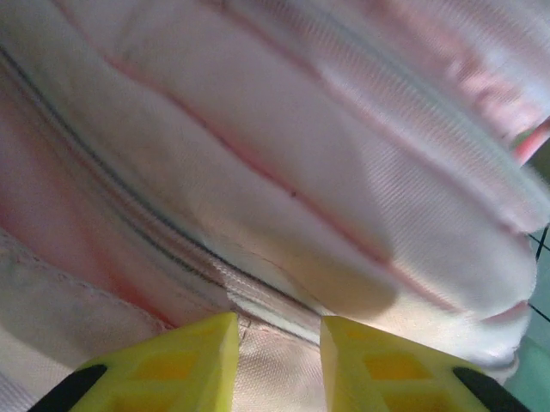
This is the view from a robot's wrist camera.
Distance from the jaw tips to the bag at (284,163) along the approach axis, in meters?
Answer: The axial distance from the jaws to the bag at (284,163) is 0.021 m.
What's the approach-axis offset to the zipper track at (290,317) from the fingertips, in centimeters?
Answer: Counting only the direction the gripper points, the zipper track at (290,317) is ahead of the jaw tips by 0.6 cm.
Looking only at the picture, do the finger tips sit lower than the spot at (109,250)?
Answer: Yes.
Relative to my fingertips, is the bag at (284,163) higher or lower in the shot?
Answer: The bag at (284,163) is higher in the shot.
